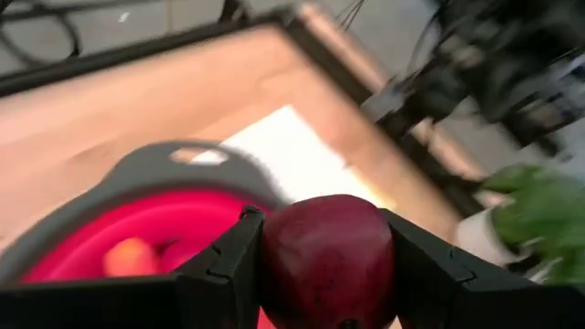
the dark red fruit seen at 327,259 distance from lens: 3.0 in
the spot at pixel 469,220 distance from lens: 22.2 in
the spot at pixel 242,199 distance from lens: 8.3 in
the spot at pixel 284,179 distance from lens: 19.1 in
the spot at pixel 173,83 distance from lens: 19.3 in
the spot at pixel 164,112 distance from lens: 18.0 in
camera-to-spot at pixel 349,47 distance: 29.6 in
